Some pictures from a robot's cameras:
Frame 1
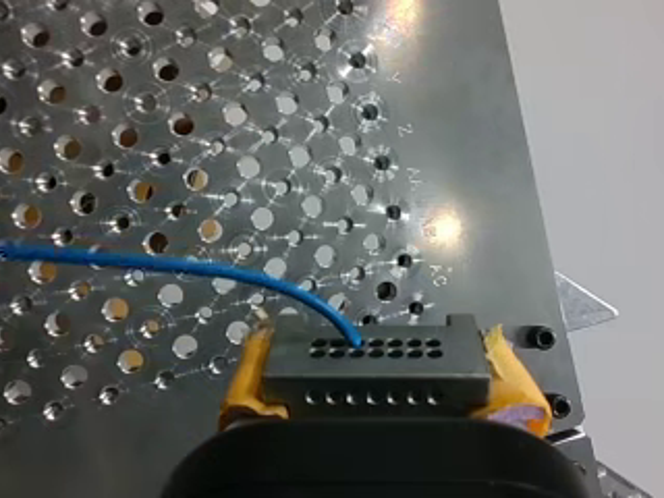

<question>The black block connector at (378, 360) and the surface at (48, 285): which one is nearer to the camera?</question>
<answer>The black block connector at (378, 360).</answer>
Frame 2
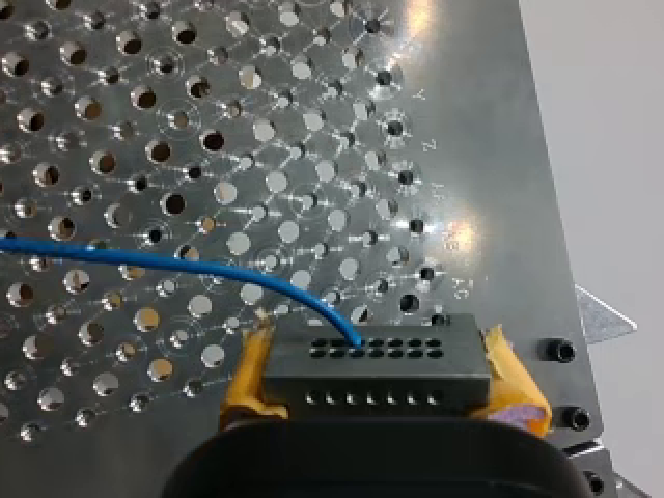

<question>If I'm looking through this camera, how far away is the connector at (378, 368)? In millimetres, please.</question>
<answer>106 mm.</answer>
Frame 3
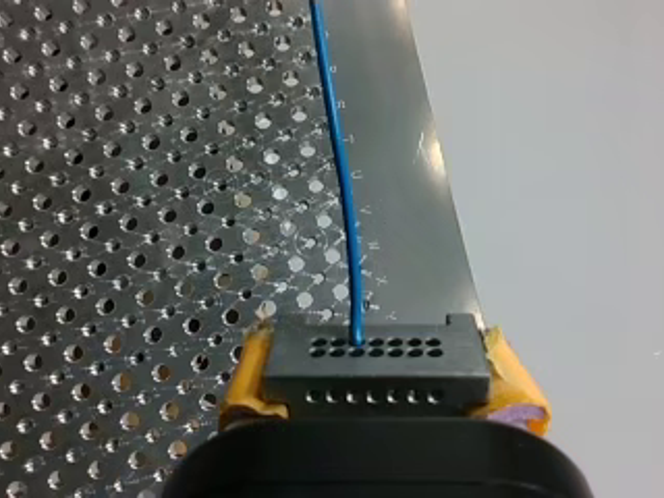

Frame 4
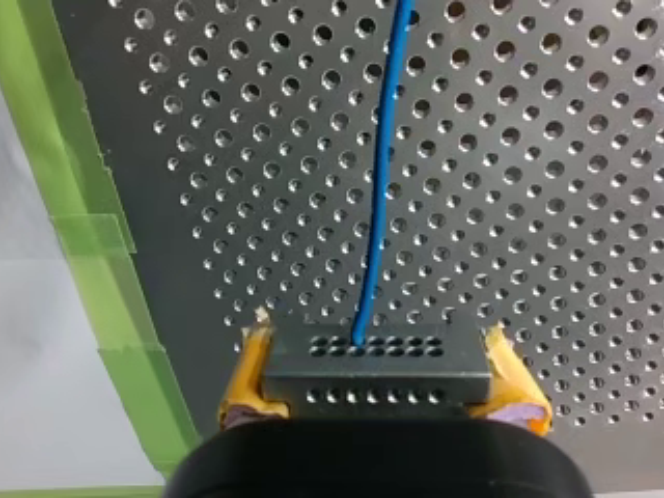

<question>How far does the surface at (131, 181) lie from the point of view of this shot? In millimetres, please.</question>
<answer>339 mm.</answer>
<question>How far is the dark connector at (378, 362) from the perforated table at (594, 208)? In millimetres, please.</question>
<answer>238 mm.</answer>
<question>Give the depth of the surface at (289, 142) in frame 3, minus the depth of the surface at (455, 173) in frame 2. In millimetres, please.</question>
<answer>89 mm.</answer>
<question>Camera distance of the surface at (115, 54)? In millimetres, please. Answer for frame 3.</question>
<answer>345 mm.</answer>
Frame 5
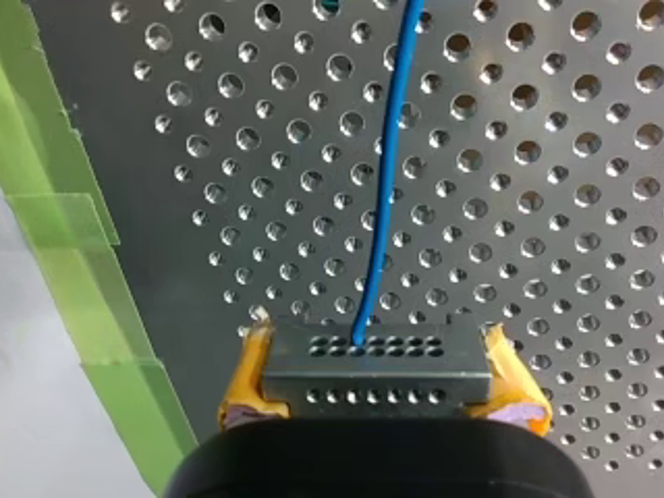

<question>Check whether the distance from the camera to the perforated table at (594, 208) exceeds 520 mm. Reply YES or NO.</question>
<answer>NO.</answer>
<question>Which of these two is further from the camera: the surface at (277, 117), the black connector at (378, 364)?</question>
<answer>The surface at (277, 117).</answer>
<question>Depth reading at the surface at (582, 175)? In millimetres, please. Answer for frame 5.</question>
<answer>223 mm.</answer>
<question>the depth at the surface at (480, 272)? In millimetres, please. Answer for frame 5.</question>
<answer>252 mm.</answer>
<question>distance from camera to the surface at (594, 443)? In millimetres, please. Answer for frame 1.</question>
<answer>289 mm.</answer>
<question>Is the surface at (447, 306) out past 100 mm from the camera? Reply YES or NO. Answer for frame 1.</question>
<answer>YES.</answer>
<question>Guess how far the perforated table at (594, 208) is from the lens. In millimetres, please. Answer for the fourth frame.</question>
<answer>312 mm.</answer>
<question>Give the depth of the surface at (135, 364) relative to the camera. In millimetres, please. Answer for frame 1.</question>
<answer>235 mm.</answer>
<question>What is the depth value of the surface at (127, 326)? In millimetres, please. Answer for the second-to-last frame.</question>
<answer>389 mm.</answer>
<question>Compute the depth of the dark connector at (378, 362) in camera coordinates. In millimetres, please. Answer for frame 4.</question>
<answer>113 mm.</answer>
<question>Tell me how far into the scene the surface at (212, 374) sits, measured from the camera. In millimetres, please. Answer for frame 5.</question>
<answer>307 mm.</answer>
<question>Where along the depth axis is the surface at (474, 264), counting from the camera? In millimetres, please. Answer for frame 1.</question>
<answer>253 mm.</answer>
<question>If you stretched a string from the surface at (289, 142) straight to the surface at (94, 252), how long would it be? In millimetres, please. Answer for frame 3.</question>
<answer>116 mm.</answer>
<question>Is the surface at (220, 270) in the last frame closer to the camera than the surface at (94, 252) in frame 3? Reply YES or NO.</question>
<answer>YES.</answer>
